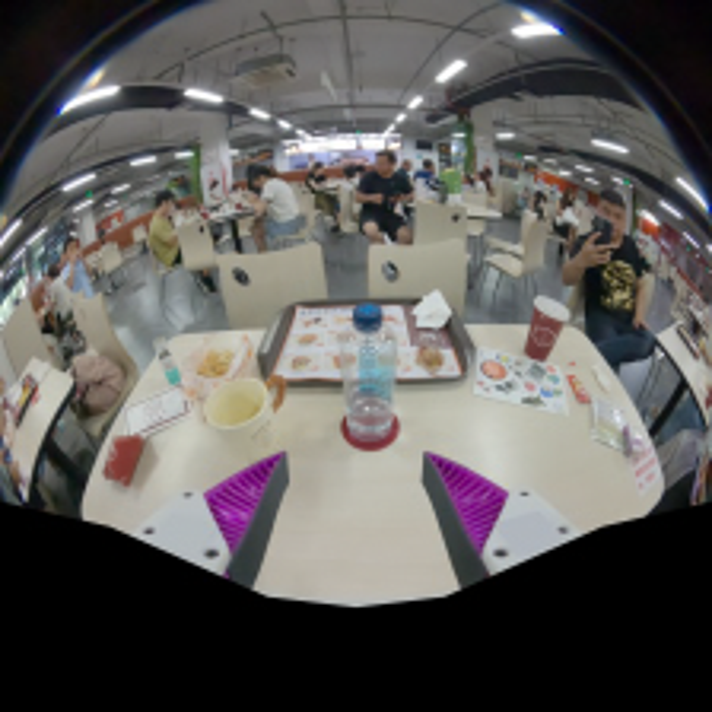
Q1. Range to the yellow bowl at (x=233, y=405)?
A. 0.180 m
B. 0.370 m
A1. B

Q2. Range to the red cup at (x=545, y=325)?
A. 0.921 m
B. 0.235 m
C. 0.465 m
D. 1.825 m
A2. C

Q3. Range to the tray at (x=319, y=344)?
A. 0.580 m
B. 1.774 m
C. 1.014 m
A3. A

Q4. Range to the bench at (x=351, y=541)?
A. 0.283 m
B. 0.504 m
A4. A

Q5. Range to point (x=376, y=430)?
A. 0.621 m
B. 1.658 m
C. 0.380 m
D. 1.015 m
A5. C

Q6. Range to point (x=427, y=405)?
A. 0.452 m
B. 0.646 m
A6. A

